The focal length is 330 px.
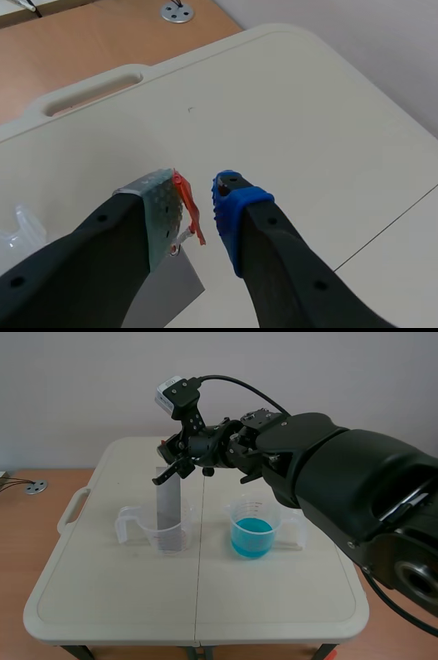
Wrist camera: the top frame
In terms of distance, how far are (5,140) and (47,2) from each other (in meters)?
0.569

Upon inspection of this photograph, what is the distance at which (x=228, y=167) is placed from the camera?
29.9cm

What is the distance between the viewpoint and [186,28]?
0.733m

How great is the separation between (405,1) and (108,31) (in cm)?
56.1

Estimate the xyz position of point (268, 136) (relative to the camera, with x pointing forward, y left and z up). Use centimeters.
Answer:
(32.1, -4.9, 2.7)

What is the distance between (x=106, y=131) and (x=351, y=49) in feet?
1.417

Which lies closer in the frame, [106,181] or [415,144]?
[106,181]

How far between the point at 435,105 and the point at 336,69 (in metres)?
0.197

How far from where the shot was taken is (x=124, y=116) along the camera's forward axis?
0.317 meters

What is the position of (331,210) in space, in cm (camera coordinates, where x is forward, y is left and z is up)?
(28.4, -10.0, -4.1)

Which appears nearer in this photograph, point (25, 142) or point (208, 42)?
point (25, 142)

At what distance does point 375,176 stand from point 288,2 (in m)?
0.430

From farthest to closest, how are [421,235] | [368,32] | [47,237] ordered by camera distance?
1. [368,32]
2. [421,235]
3. [47,237]

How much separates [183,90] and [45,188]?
161 millimetres

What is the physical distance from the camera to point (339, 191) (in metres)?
0.295

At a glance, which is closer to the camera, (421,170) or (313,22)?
(421,170)

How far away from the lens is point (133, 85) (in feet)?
1.103

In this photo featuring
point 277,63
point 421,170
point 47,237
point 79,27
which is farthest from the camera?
point 79,27

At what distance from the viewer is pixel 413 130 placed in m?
0.341

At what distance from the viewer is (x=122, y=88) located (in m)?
0.343

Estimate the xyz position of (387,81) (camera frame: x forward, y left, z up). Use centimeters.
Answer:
(51.0, -26.9, 13.2)

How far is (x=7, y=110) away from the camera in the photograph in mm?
573

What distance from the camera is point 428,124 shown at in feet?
1.592
